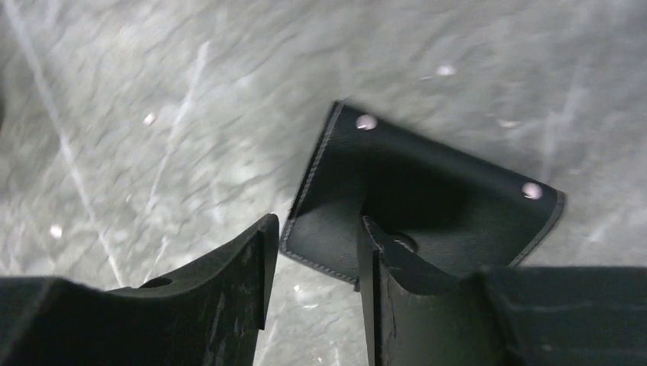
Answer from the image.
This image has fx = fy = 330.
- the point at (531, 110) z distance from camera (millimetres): 135
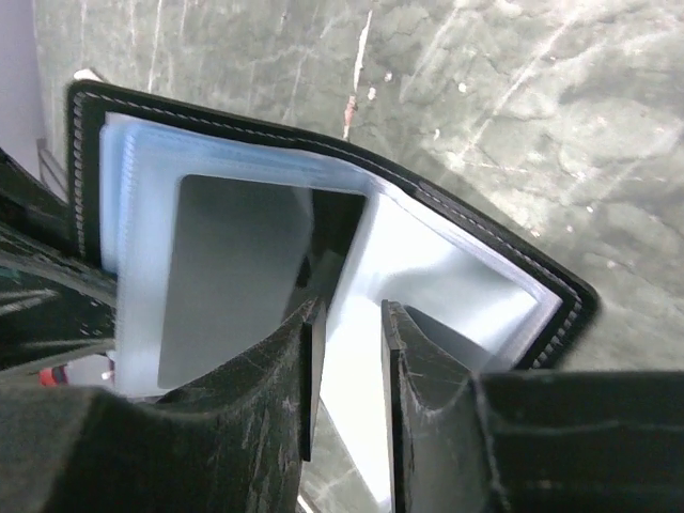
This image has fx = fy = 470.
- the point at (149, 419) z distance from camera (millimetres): 42
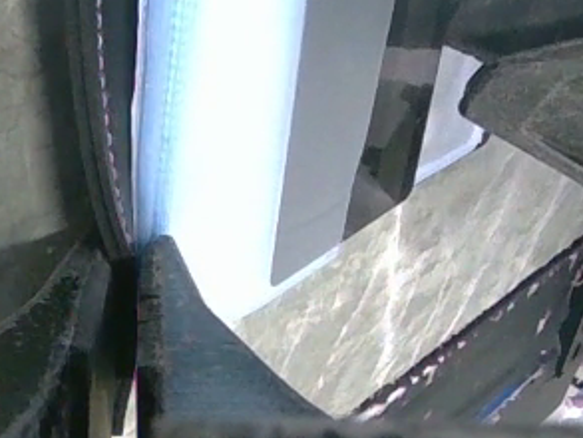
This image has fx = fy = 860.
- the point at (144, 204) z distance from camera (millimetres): 136
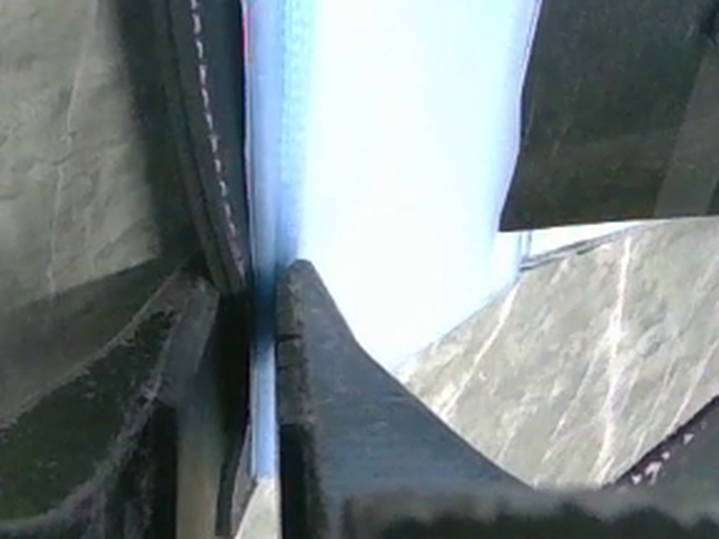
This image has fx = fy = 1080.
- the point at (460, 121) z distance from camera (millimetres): 169
